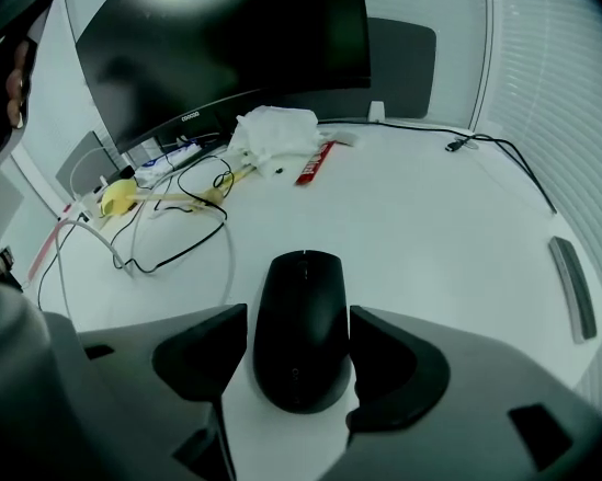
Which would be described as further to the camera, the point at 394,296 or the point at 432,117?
the point at 432,117

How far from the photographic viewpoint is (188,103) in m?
0.198

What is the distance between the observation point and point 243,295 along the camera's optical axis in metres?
0.140

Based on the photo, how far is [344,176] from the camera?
0.726 ft

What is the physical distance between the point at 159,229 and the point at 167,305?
13.6 cm

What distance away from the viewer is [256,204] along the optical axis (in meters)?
0.209

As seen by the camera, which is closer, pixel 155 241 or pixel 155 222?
pixel 155 241

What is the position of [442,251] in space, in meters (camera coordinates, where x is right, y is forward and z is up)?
(0.142, 0.139, -0.014)

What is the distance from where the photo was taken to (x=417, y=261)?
0.139m

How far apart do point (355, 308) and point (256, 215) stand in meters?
0.151

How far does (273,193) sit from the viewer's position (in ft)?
0.712

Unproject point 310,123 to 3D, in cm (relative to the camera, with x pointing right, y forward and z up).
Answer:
(1.9, 25.4, 21.0)

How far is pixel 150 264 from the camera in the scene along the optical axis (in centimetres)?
17.0

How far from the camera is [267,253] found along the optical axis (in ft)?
0.535

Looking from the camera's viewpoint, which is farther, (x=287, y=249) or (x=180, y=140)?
(x=180, y=140)

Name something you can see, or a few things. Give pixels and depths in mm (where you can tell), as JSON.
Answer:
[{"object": "dark monitor", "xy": [226, 23]}, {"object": "black computer mouse", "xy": [302, 307], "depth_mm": 106}, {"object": "white table", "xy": [433, 210], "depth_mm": 169}]

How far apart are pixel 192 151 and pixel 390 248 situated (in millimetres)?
462

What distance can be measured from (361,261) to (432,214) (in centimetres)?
11.3
